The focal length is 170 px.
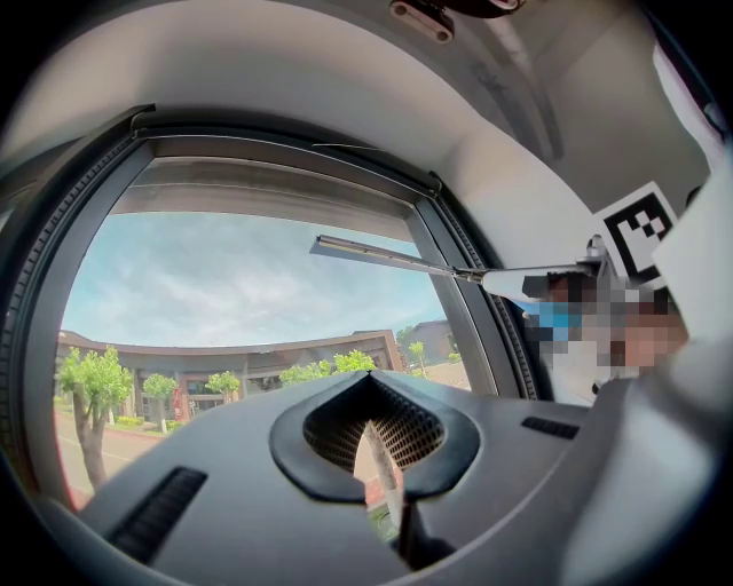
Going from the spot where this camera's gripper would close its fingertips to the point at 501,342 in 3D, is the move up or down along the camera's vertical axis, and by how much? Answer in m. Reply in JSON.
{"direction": "down", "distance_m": 0.061}

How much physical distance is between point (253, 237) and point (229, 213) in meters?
0.091

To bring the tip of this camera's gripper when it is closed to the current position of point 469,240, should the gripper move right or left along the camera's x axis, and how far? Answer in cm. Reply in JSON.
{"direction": "right", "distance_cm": 25.1}

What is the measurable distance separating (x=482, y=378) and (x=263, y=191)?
72.8 centimetres

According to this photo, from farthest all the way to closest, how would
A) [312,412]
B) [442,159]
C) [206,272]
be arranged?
1. [442,159]
2. [206,272]
3. [312,412]

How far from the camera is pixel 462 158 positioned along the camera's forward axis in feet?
1.410

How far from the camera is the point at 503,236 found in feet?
1.179

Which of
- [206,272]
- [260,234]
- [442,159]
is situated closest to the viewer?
[206,272]

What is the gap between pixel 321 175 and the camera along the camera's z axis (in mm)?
387

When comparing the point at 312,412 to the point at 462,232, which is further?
the point at 462,232

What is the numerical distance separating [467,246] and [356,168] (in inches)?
13.27

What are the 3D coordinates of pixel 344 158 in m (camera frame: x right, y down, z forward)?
(-0.048, -0.280, 0.313)

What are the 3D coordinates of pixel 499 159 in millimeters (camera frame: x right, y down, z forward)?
(363, -358, 334)

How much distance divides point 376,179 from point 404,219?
8.24 inches

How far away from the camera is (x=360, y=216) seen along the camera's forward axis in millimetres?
499

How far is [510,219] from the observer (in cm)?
34.1

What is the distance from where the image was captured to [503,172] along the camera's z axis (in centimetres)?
33.5

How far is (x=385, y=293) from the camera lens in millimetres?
451

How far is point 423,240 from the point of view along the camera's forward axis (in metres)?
0.529

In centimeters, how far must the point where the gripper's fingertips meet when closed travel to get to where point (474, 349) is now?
39.8

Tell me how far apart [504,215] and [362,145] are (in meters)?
0.387

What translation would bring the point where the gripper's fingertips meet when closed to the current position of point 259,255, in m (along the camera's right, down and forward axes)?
(-0.242, -0.129, 0.229)

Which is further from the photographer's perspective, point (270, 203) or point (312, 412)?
point (270, 203)

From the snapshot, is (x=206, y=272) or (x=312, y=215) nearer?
(x=206, y=272)

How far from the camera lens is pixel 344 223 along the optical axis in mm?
466

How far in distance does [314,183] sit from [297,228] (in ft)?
0.432

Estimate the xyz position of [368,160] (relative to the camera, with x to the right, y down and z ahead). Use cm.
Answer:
(0.3, -30.0, 34.5)
